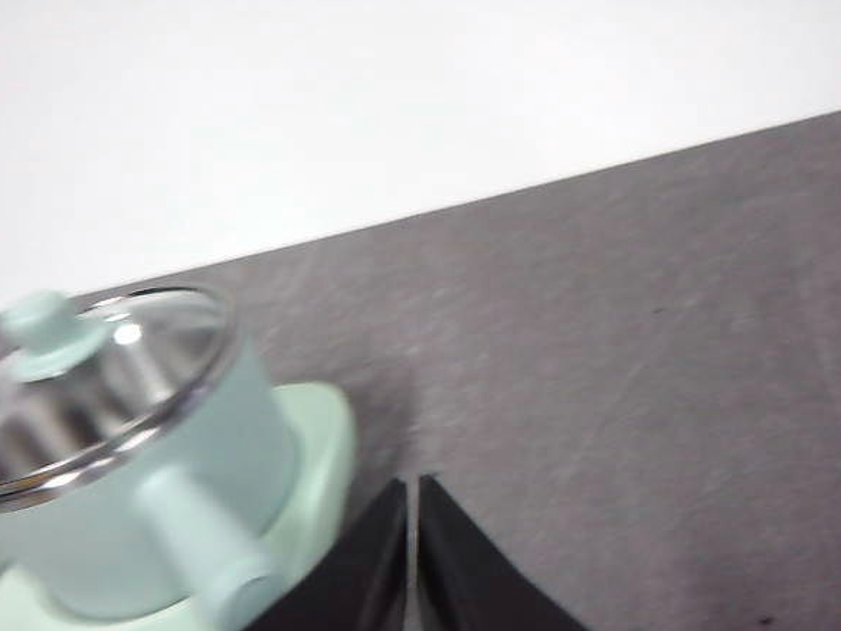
- fingertips to the lid near (x=82, y=378) along approach axis: 17.7 centimetres
- gripper lateral delta to the steamer near (x=140, y=491): Left: 11.2 centimetres
- sideways alignment to the lid near (x=82, y=378): Left: 15.4 centimetres
- remaining stroke from fingertips to the steamer near (x=140, y=491): 12.6 centimetres
